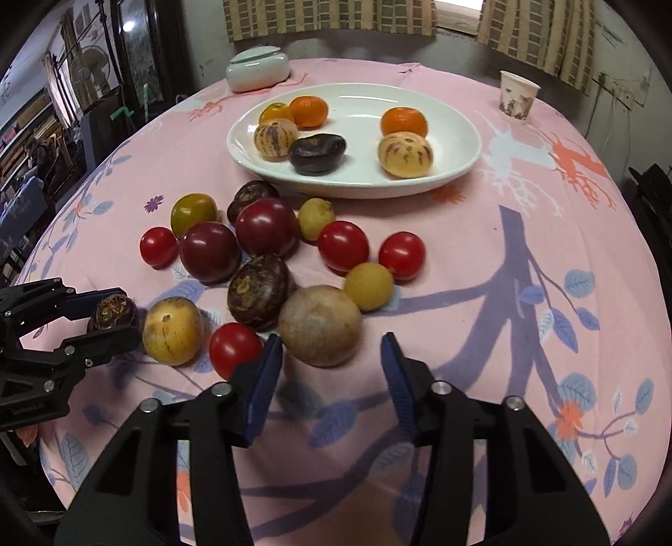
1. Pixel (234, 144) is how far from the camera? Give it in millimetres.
about 210mm
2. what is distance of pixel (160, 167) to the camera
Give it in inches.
about 10.4in
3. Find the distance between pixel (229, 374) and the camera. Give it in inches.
about 4.4in
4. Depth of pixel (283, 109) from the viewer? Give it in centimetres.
about 21.8cm
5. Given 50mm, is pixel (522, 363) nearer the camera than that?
no
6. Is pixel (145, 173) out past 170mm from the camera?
yes
